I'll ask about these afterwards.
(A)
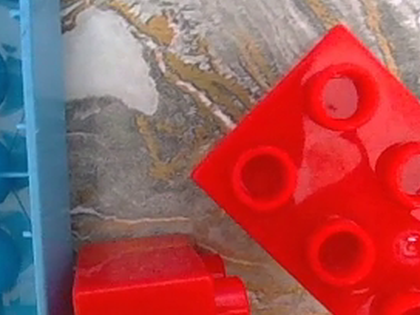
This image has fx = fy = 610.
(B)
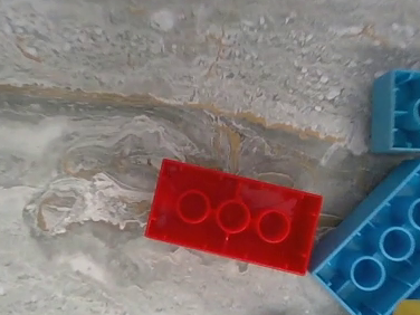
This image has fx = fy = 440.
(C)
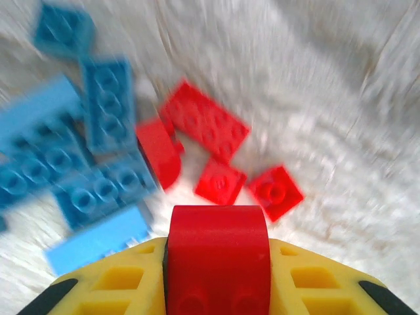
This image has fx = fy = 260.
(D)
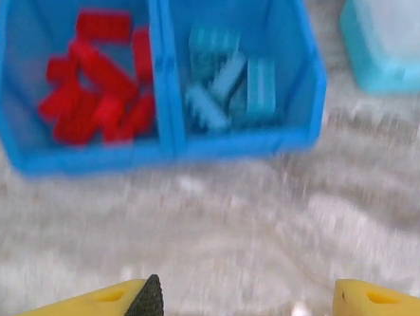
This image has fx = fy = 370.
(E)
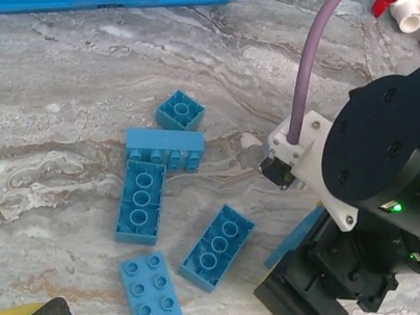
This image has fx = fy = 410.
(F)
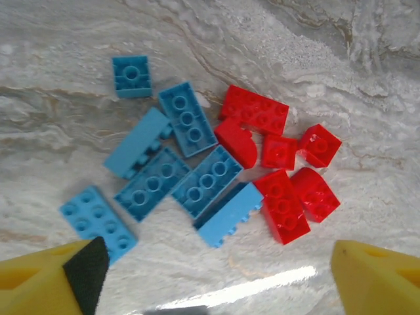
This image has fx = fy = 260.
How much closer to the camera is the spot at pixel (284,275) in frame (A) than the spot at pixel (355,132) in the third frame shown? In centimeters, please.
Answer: 11.0
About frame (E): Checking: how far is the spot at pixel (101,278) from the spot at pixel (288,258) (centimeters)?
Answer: 14.4
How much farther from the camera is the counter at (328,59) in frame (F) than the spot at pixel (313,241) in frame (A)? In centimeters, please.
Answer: 20.2
